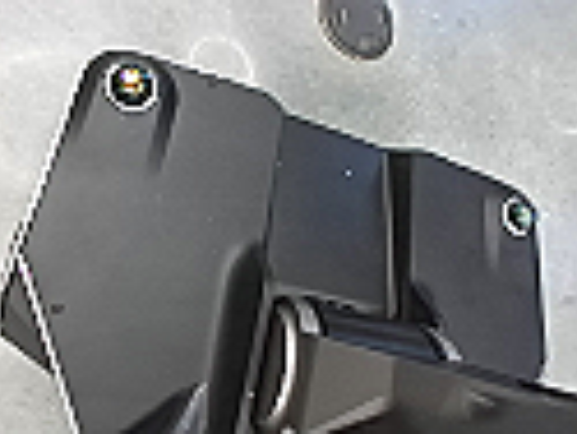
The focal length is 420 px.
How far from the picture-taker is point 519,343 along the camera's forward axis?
574 millimetres

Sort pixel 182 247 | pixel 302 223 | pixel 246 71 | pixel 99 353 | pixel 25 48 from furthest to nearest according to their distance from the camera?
pixel 246 71, pixel 25 48, pixel 302 223, pixel 182 247, pixel 99 353

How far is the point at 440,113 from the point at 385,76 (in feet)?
0.527

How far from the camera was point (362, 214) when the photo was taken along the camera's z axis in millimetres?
558

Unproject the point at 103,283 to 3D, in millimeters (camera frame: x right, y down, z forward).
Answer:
(-169, 61, 373)

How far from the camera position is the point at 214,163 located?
444 millimetres

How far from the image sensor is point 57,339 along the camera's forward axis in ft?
1.140

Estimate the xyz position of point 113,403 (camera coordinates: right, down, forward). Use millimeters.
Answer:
(-151, 161, 351)

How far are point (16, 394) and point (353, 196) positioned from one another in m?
0.575

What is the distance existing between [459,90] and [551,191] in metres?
0.357

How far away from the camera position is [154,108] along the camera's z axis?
1.398 feet

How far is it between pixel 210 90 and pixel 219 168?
9.3 centimetres

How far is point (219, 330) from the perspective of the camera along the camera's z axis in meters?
0.396

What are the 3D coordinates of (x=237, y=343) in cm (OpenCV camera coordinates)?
(-4.8, 12.0, 39.4)

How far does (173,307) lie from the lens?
38.9cm

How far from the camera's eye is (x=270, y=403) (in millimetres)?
349

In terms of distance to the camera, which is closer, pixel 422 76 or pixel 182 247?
pixel 182 247

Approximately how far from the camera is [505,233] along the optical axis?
608 mm

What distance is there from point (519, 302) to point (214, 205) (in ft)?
1.444

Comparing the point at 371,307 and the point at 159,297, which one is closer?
the point at 159,297

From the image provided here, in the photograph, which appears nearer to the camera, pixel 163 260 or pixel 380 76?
pixel 163 260

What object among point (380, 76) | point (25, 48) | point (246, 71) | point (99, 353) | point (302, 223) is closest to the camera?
point (99, 353)

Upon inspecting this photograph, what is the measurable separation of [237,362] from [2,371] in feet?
1.458
